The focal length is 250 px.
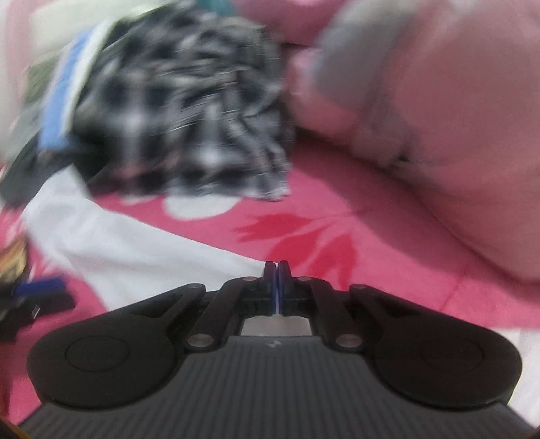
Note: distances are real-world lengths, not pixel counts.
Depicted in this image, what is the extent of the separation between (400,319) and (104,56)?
396mm

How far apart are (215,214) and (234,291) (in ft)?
0.68

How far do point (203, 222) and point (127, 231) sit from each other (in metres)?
0.09

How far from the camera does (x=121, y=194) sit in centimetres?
28.0

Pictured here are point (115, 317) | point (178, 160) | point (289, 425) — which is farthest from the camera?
point (178, 160)

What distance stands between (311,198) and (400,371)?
0.908 feet

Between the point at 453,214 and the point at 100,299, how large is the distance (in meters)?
0.35

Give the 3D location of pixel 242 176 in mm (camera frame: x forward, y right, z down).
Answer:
(304, -41, -49)

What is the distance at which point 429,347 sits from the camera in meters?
0.05

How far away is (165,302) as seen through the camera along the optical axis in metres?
0.08

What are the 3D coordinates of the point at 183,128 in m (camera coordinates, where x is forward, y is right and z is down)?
(0.278, -0.113, -0.106)

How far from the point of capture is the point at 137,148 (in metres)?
0.26

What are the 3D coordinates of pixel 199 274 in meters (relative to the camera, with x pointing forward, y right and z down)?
(0.220, -0.070, 0.053)

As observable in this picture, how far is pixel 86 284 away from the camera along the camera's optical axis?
19.2cm

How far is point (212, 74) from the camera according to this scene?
0.909 feet

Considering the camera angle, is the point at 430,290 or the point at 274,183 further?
the point at 274,183

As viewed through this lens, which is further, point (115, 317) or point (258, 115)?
point (258, 115)

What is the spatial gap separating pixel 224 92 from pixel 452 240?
330 mm

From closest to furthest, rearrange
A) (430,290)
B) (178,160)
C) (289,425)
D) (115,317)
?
(289,425)
(115,317)
(430,290)
(178,160)

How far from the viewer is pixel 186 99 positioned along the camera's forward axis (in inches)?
10.84

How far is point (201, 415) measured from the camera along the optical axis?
3.6 cm

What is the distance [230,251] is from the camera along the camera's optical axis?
246mm
